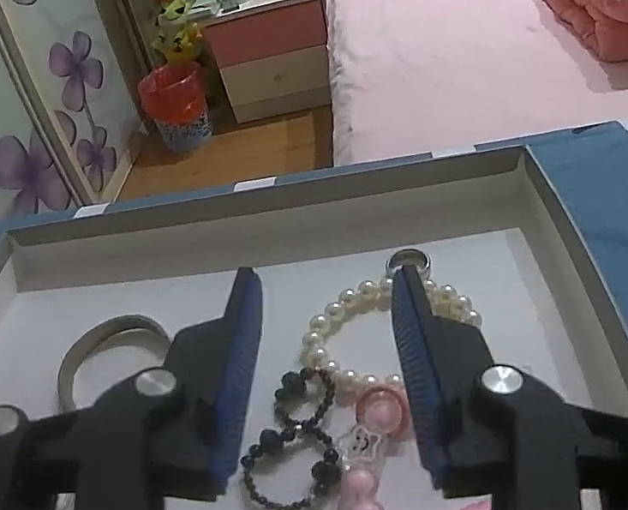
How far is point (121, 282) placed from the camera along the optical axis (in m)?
0.293

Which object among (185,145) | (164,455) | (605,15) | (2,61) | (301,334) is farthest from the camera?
(185,145)

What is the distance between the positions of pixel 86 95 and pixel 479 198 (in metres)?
1.755

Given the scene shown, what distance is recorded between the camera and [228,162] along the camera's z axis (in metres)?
1.815

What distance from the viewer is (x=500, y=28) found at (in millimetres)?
1128

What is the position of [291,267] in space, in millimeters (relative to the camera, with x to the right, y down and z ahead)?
(-11, 6, 273)

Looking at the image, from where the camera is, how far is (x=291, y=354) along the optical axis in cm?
23.1

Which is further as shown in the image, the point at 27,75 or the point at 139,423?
the point at 27,75

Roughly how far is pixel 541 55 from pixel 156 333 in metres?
1.042

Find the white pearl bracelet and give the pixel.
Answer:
(354,325)

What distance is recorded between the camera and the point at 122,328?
10.17 inches

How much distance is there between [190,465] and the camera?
73 mm

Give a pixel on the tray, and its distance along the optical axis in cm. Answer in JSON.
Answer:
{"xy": [551, 231], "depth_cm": 22.4}

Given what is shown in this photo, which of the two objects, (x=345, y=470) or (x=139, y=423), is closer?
(x=139, y=423)

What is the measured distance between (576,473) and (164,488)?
0.059m

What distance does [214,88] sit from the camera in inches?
79.26

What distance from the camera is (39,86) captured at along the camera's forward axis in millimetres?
1403

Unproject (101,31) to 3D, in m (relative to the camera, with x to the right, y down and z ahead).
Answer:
(-0.838, -0.835, 1.789)

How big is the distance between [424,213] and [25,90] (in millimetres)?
1492
